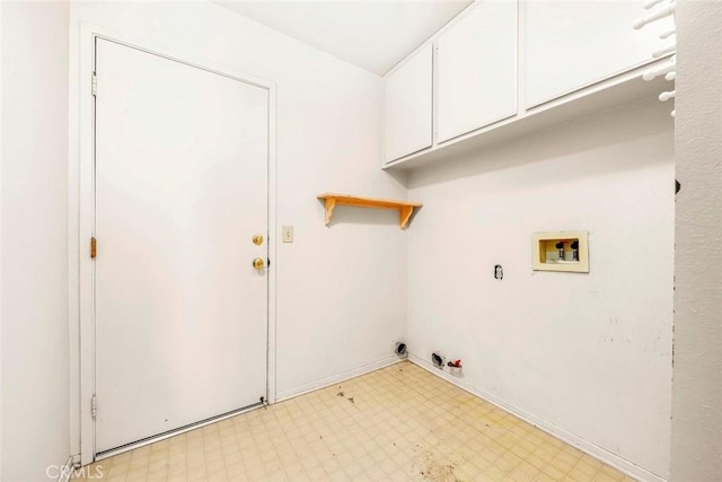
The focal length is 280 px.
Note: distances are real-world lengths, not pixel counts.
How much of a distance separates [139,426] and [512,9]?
2695mm

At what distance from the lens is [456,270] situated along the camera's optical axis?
1.98 m

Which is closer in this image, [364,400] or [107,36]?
[107,36]

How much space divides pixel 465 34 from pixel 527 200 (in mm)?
987

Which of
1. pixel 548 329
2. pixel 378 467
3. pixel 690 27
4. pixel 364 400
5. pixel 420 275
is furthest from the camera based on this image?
pixel 420 275

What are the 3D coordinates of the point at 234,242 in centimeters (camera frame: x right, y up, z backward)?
(-73, -1, -162)

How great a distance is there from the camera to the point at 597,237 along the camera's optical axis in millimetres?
1328

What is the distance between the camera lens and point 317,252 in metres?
1.93

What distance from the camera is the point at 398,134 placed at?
6.79ft

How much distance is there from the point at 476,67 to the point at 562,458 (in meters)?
1.97

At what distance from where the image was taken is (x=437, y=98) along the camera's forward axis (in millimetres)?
1776

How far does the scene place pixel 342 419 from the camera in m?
1.60

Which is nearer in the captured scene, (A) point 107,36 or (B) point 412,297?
(A) point 107,36

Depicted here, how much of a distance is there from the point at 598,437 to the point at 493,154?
154 cm

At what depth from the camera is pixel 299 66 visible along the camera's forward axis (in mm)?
1862

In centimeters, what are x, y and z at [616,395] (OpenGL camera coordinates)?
(114, -69, -127)

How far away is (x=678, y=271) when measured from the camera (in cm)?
38

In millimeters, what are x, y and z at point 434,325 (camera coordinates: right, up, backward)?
(555, -635, -2135)

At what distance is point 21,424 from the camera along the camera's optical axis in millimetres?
822

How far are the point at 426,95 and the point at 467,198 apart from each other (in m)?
0.72

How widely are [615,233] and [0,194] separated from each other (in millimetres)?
2142

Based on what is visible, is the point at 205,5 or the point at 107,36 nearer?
the point at 107,36

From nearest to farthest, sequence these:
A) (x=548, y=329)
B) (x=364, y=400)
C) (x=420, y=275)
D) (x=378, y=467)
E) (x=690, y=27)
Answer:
(x=690, y=27) → (x=378, y=467) → (x=548, y=329) → (x=364, y=400) → (x=420, y=275)
